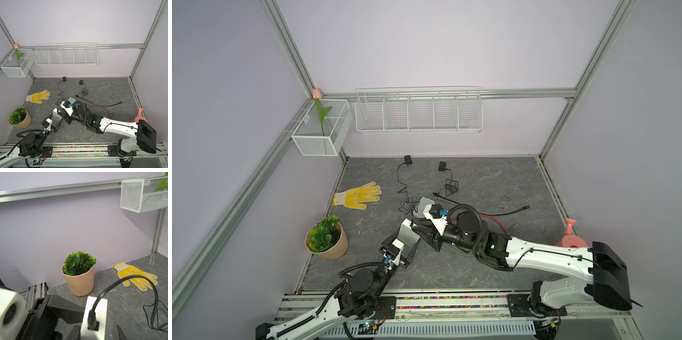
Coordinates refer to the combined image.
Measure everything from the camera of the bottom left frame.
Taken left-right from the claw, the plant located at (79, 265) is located 64 mm to the left.
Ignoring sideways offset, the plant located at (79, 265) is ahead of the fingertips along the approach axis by 353 mm.
